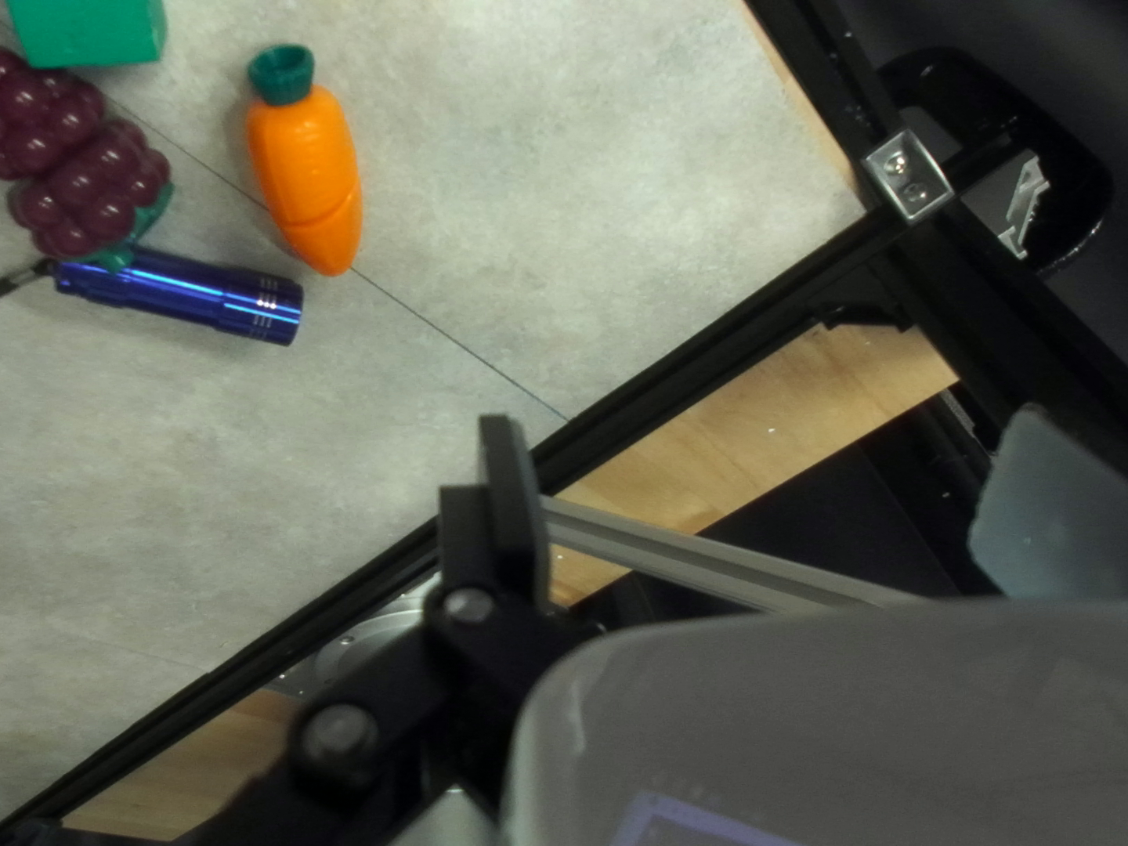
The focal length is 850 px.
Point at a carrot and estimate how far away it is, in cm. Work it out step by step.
Pixel: (302, 151)
Edge pixels: (275, 47), (335, 275)
Size in the image = √((335 − 275)² + (275 − 47)²) = 236 px
Actual size ≈ 7.9 cm
Depth = focal length × actual size / size in the image = 850 × 7.9 / 236 = 28.5 cm
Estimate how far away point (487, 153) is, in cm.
30.9
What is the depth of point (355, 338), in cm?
36.5
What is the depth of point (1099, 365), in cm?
27.8
